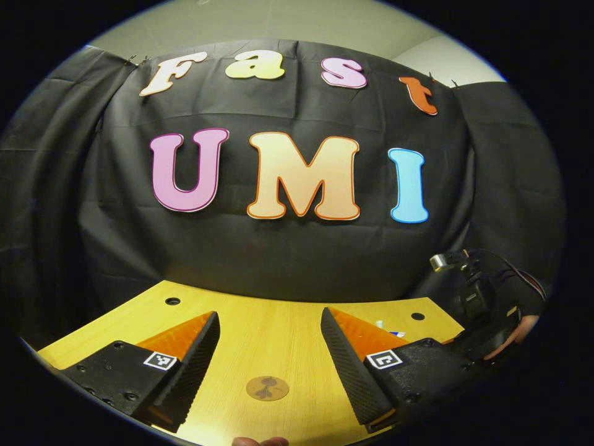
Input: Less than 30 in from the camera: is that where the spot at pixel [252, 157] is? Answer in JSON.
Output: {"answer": true}
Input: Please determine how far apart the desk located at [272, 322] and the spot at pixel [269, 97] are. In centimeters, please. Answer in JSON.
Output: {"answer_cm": 79.9}
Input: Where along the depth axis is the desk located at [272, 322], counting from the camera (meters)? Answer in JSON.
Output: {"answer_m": 0.485}
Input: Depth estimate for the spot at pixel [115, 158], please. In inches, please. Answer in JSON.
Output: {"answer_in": 18.5}
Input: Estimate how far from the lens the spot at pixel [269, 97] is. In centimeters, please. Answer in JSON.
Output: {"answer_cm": 54.1}
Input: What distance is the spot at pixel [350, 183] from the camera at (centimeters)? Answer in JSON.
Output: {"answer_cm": 58.7}
